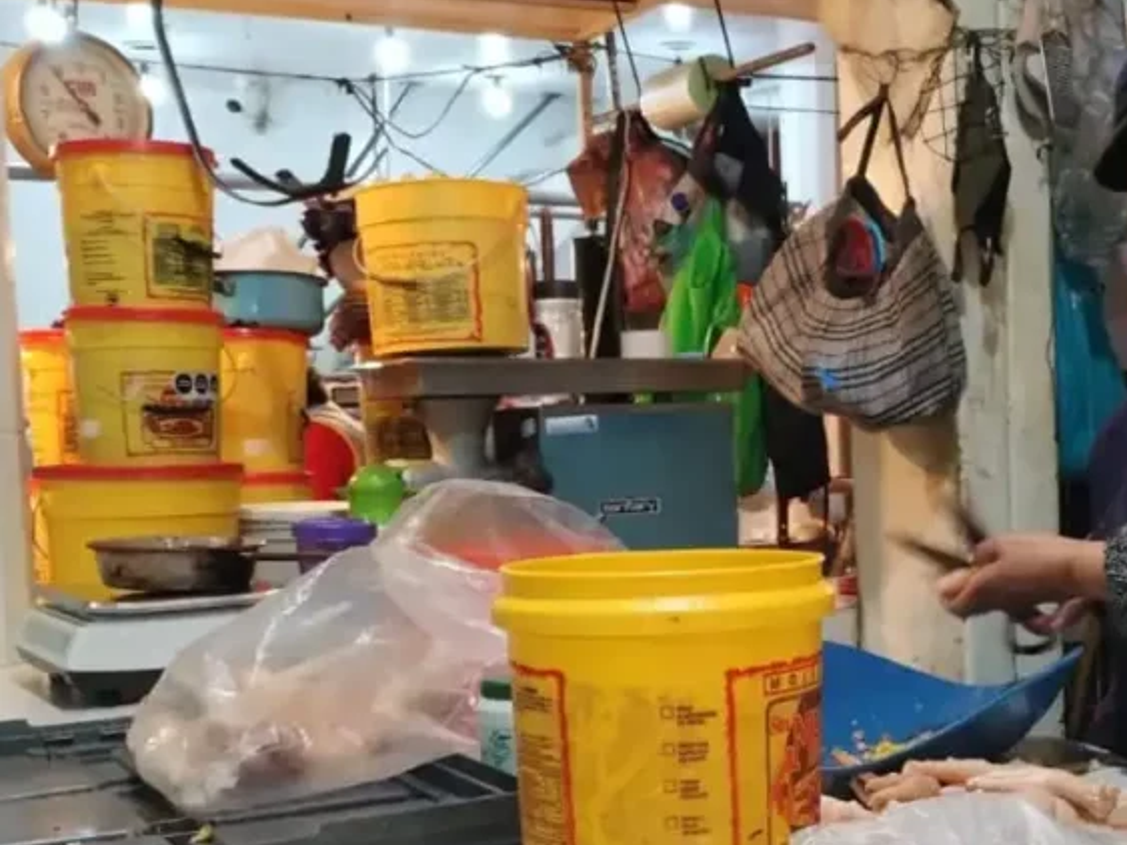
The distance between the lens and the yellow bucket at pixel <663, 719> is 1.8 metres.
The segment joining the surface at <869, 449> and the yellow bucket at pixel <663, 719> has a length of 1.8 metres.
From where the picture was taken, the hanging tote bag at pixel <861, 307> is about 3.3 metres away.
The surface at <817, 353> lies at roughly 3.3 metres from the camera.
The picture puts the surface at <869, 449> at a depth of 3.6 metres.
For the surface at <771, 669> versus the surface at <129, 367>, closer to the camera is the surface at <771, 669>.
